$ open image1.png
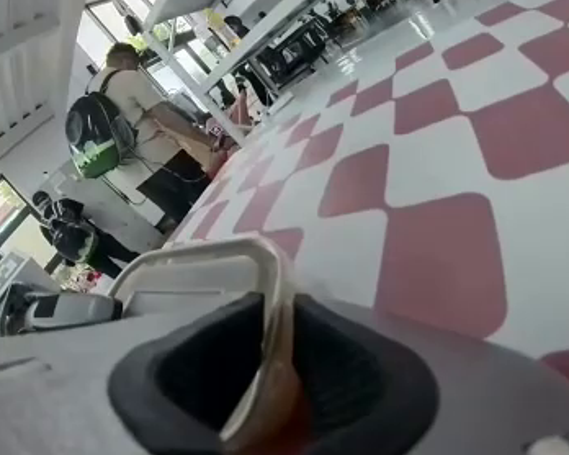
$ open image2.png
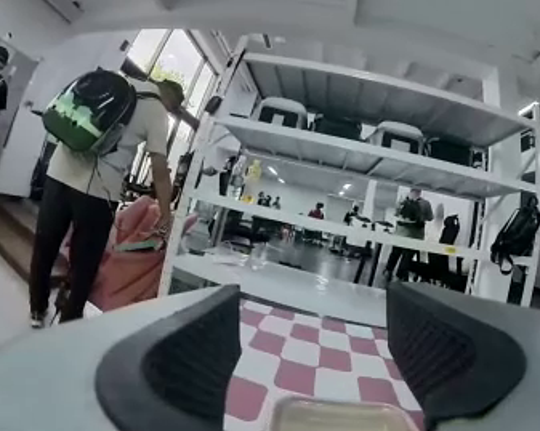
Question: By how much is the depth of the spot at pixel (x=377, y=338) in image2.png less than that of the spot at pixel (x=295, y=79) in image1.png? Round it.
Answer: 112 cm.

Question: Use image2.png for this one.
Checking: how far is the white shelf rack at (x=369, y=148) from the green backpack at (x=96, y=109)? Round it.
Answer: Roughly 140 cm.

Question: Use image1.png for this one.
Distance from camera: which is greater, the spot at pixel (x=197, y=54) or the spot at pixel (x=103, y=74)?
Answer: The spot at pixel (x=197, y=54).

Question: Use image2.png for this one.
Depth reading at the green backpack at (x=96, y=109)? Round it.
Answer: Roughly 103 cm.

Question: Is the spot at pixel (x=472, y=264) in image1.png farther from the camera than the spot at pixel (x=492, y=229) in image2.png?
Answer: No.

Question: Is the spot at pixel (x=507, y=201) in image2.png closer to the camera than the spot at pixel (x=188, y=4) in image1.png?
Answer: No.

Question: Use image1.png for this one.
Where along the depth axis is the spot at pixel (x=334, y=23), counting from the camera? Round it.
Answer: Roughly 538 cm.

